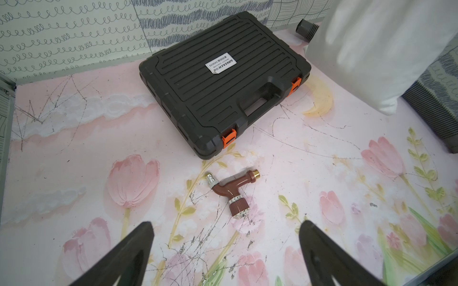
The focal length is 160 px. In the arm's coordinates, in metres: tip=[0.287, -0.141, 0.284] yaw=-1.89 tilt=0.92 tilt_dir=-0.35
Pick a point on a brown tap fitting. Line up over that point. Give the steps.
Brown tap fitting: pixel (239, 206)
Going straight down, the gripper lands at: (221, 224)
Gap right in the picture ≈ 0.035 m
Gap up in the picture ≈ 0.030 m
Picture right, in the arm's axes = (cos(yaw), sin(yaw)) = (cos(-1.89), sin(-1.89)) = (-0.314, -0.949)
Picture up, in the arm's axes = (-sin(yaw), cos(yaw)) = (0.949, -0.314)
Move = gap right × picture right + gap up × picture up = 0.035 × (-0.314, -0.949) + 0.030 × (0.949, -0.314) = (0.017, -0.043) m
New position = tip + move = (0.287, -0.141) + (0.017, -0.043) = (0.304, -0.184) m
Length of the move = √(0.017² + (-0.043)²) = 0.046 m
Already lined up (within 0.02 m)? 0.046 ≥ 0.02, so no
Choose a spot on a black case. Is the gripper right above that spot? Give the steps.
Black case: pixel (205, 100)
Going straight down, the gripper lands at: (221, 224)
Gap right in the picture ≈ -0.036 m
Gap up in the picture ≈ 0.229 m
Picture right, in the arm's axes = (cos(yaw), sin(yaw)) = (cos(-1.89), sin(-1.89)) = (-0.314, -0.949)
Picture up, in the arm's axes = (-sin(yaw), cos(yaw)) = (0.949, -0.314)
Move = gap right × picture right + gap up × picture up = -0.036 × (-0.314, -0.949) + 0.229 × (0.949, -0.314) = (0.229, -0.038) m
New position = tip + move = (0.287, -0.141) + (0.229, -0.038) = (0.516, -0.179) m
Length of the move = √(0.229² + (-0.038)²) = 0.232 m
Lined up (within 0.02 m)? 0.232 ≥ 0.02, so no
